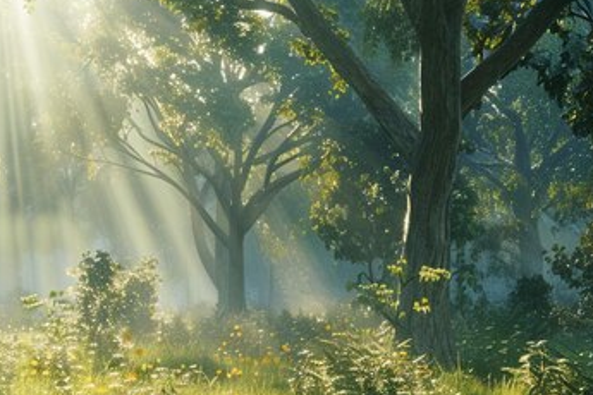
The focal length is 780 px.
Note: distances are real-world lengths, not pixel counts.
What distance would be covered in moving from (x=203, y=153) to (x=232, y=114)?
64.4 ft

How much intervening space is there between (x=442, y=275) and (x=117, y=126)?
64.4ft

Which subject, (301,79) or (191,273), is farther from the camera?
(191,273)

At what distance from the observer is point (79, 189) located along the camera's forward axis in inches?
2116

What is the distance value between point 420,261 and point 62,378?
5245 mm

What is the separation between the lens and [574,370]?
795 cm

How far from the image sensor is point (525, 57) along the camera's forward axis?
11.6 meters

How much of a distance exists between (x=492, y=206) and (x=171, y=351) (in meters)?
27.1

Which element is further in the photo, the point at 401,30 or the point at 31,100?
the point at 31,100

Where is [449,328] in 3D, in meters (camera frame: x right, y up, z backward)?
(2.15, -1.87, -11.36)

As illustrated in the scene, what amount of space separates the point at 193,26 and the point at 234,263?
15.0 m

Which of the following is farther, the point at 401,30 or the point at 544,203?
the point at 544,203

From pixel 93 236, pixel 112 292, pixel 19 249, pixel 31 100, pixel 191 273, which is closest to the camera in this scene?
pixel 112 292

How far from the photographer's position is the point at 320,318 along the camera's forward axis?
23.0m

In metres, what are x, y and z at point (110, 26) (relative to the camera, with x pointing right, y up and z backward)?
(-6.41, 5.92, -26.37)

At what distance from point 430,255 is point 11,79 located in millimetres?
22269

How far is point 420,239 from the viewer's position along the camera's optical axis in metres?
11.4

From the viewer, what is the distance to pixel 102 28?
85.1ft

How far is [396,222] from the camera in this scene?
21742 millimetres

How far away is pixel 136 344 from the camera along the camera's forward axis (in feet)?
55.3

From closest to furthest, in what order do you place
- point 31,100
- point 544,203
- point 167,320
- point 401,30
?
point 401,30
point 167,320
point 31,100
point 544,203

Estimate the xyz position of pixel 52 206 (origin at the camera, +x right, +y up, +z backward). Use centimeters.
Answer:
(-1418, -55, -4389)

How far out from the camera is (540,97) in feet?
116
